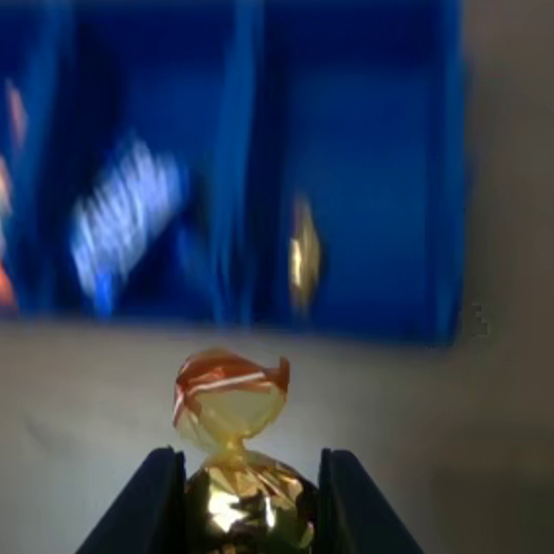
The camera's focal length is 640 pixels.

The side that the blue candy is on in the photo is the left.
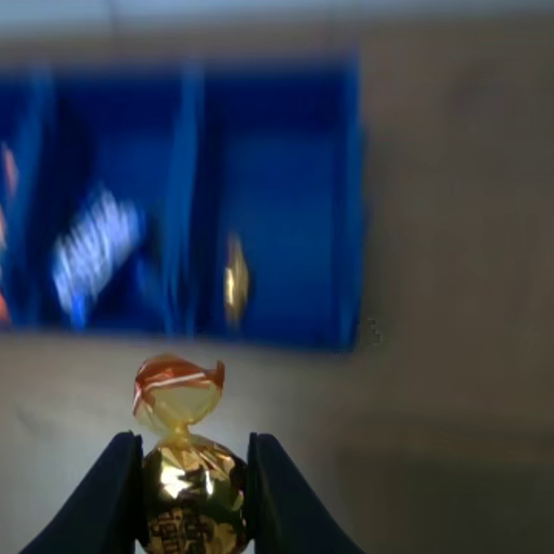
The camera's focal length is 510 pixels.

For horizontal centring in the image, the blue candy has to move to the right.
